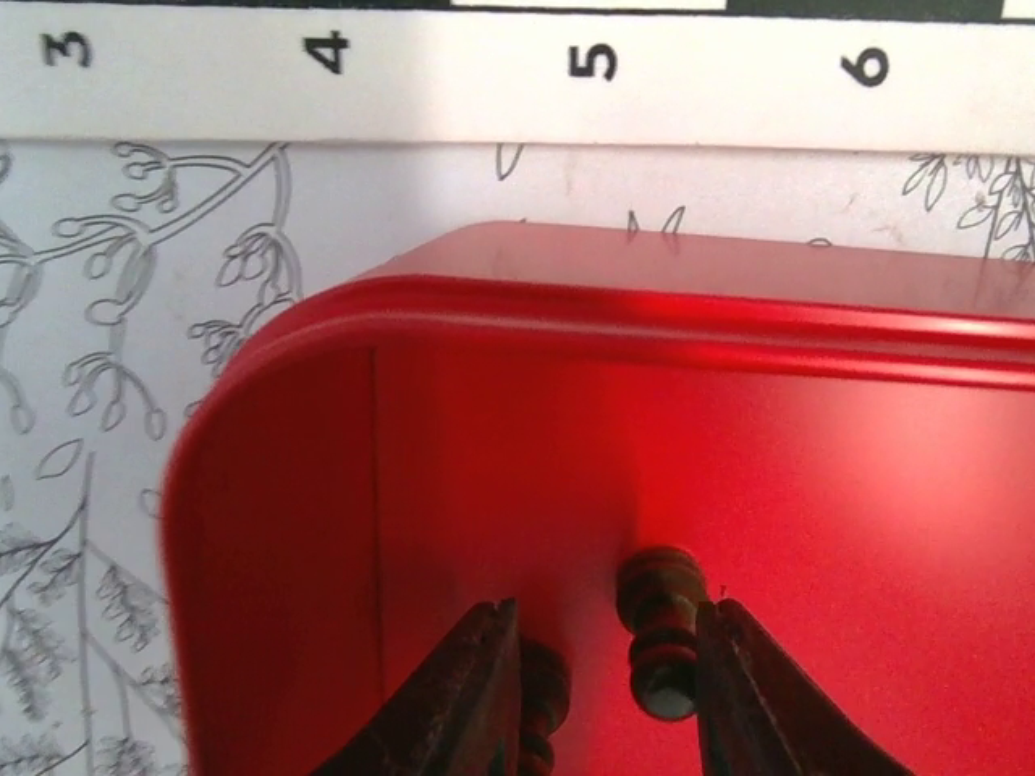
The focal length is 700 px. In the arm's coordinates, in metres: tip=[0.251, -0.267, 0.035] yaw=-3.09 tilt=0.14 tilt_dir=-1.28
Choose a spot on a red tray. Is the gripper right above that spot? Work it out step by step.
Red tray: at (874, 322)
Going straight down, the gripper lands at: (609, 549)
Error right in the picture: about 0.022 m
Error up in the picture: about 0.050 m
Picture right, in the arm's axes = (cos(yaw), sin(yaw)) = (cos(-3.09), sin(-3.09)) = (-0.999, -0.052)
Picture up, in the arm's axes = (-sin(yaw), cos(yaw)) = (0.052, -0.999)
Move = error right * picture right + error up * picture up = 0.022 * (-0.999, -0.052) + 0.050 * (0.052, -0.999) = (-0.019, -0.051) m
Goal = tip + move = (0.251, -0.267) + (-0.019, -0.051) = (0.232, -0.318) m
Length of the move = sqrt((-0.019)^2 + (-0.051)^2) = 0.054 m
Lined up (within 0.02 m)? 0.054 >= 0.02, so no
